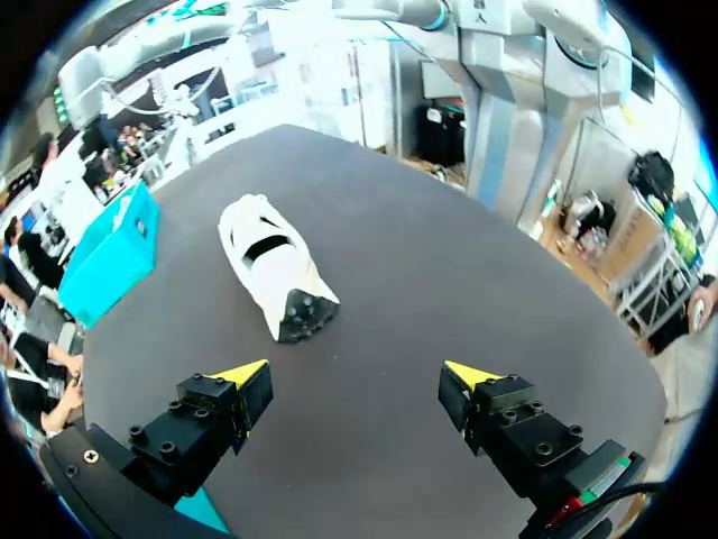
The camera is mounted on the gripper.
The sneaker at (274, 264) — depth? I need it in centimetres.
22.0
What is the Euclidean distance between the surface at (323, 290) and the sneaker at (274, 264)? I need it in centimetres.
8.1
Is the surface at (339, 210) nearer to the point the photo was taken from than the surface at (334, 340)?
No
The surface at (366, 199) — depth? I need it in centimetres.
44.9
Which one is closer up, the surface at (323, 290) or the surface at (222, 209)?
surface at (323, 290)
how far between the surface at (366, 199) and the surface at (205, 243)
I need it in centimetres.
34.3
